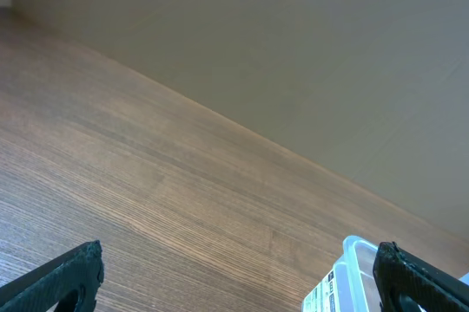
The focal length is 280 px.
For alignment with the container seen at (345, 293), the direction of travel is right.
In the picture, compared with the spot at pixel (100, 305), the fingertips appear higher.
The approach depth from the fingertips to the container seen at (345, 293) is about 8.8 centimetres.
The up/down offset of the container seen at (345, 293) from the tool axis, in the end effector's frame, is 13.2 centimetres down.
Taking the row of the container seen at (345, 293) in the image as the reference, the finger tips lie above it.
